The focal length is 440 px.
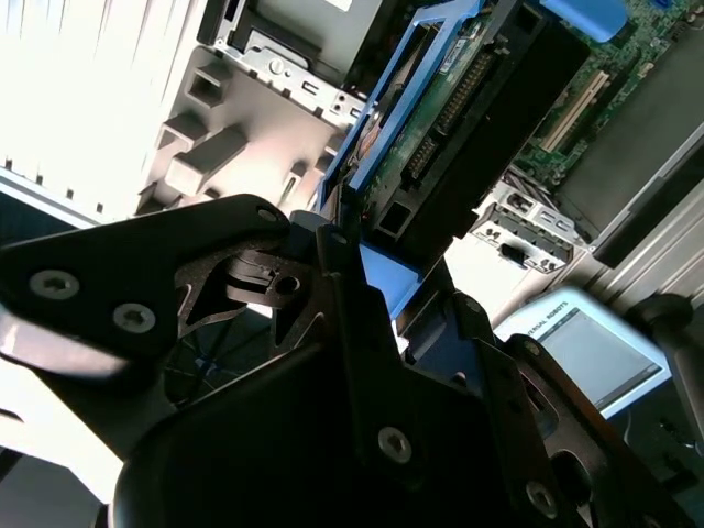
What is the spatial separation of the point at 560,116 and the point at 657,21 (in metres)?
0.108

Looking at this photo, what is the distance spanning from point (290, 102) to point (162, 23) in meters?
0.153

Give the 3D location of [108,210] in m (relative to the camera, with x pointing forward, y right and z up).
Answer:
(0.563, -0.315, 0.067)

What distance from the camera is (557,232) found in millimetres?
338

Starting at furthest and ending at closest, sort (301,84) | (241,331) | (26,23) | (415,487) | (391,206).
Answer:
(241,331) > (26,23) > (301,84) > (391,206) > (415,487)

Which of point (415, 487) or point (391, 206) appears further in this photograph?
point (391, 206)

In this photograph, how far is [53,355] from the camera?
2.56 inches

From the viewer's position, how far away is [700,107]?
0.320 metres

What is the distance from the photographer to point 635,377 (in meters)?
0.583

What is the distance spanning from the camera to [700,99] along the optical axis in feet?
1.073

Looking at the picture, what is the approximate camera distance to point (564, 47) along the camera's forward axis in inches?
4.54

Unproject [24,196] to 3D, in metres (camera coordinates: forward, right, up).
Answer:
(0.561, -0.425, 0.085)

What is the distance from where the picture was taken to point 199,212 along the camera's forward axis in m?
0.101

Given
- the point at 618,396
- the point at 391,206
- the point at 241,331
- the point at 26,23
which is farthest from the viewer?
the point at 241,331

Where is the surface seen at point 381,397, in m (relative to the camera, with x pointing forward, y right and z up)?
(0.075, 0.005, -0.023)

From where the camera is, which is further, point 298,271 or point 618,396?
point 618,396

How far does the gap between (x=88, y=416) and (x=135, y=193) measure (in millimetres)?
547

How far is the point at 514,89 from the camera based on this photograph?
4.70 inches

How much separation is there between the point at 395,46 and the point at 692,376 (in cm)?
49.5

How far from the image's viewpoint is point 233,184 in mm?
519

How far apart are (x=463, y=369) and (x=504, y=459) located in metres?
0.030

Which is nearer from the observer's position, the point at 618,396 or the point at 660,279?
the point at 660,279
